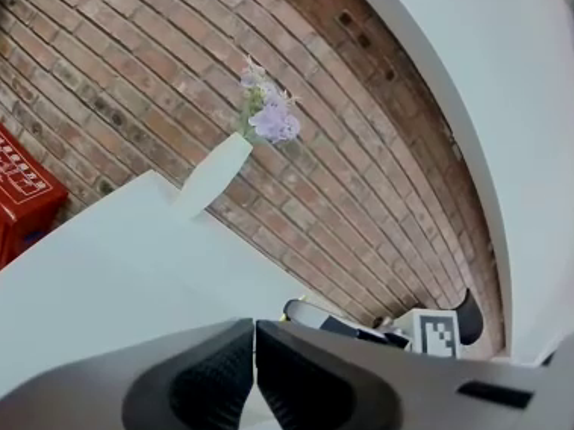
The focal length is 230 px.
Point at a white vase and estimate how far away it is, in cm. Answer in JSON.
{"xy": [212, 176], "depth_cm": 46.6}
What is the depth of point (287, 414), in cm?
8.2
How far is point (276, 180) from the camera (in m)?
0.623
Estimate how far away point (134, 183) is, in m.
0.448
